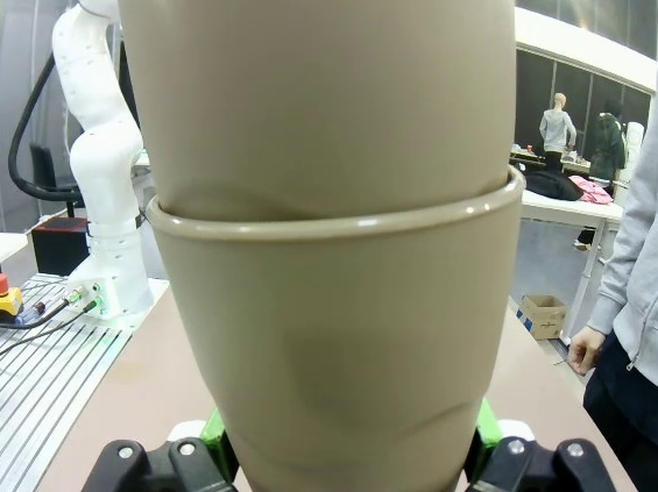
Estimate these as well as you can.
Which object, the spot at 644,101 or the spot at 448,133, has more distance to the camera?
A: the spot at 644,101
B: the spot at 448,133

A

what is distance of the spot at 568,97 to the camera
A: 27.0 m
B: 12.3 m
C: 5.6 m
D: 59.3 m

C

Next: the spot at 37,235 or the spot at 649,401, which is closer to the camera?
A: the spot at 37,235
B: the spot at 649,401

B

